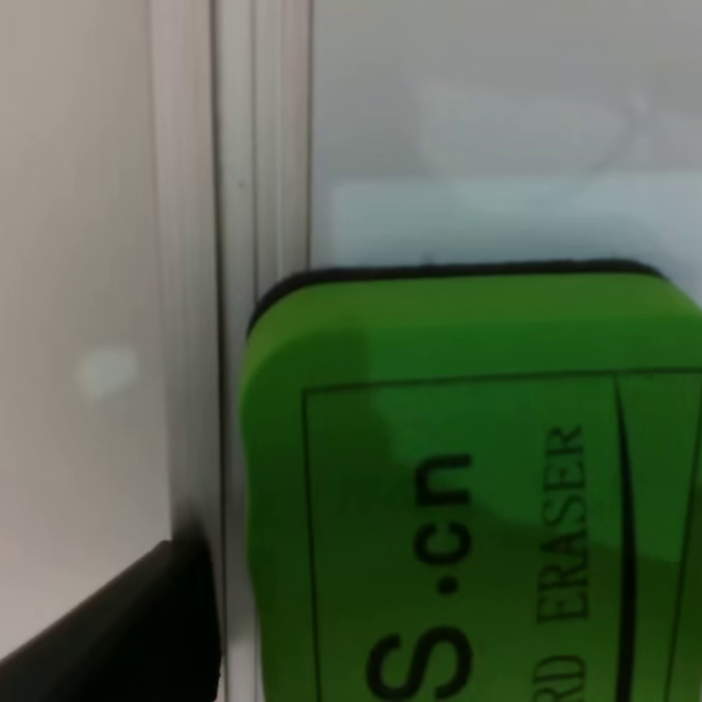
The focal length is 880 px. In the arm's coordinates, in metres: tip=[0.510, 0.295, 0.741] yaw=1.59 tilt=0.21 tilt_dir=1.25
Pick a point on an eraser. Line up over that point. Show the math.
Eraser: pixel (496, 484)
Where the gripper would land: (499, 573)
Error right in the image: about -0.004 m
Error up in the image: about 0.027 m
Image right, in the arm's axes = (cos(yaw), sin(yaw)) = (cos(1.59), sin(1.59)) = (-0.019, 1.000)
Image up, in the arm's axes = (-sin(yaw), cos(yaw)) = (-1.000, -0.019)
Move = error right * image right + error up * image up = -0.004 * (-0.019, 1.000) + 0.027 * (-1.000, -0.019) = (-0.027, -0.005) m
Goal = tip + move = (0.510, 0.295) + (-0.027, -0.005) = (0.483, 0.290) m
Distance to move = sqrt((-0.027)^2 + (-0.005)^2) = 0.027 m
Already lined up (within 0.02 m)? 0.027 >= 0.02, so no
